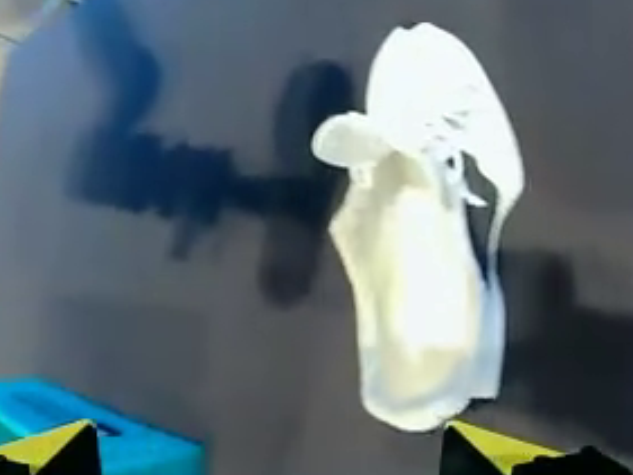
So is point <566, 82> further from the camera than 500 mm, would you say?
No.
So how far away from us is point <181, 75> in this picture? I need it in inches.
About 20.8 in.
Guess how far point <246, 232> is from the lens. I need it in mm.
About 455 mm.
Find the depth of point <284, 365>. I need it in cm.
About 41.8 cm.
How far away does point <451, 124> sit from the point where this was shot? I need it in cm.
About 30.3 cm.
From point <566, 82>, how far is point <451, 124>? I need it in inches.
About 4.7 in.
